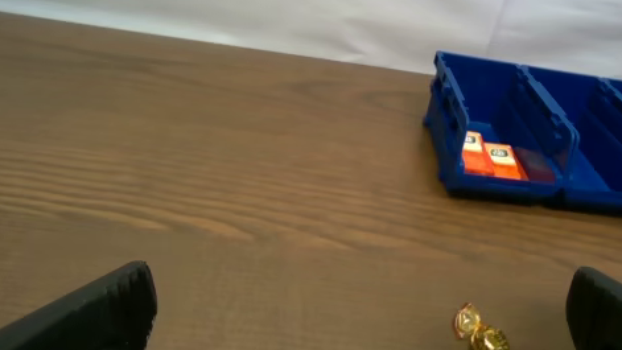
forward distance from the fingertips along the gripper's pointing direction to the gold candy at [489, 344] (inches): 4.4
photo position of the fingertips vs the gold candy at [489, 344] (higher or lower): higher
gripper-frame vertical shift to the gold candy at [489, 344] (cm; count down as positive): +15.7
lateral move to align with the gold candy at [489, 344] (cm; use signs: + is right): +7.7
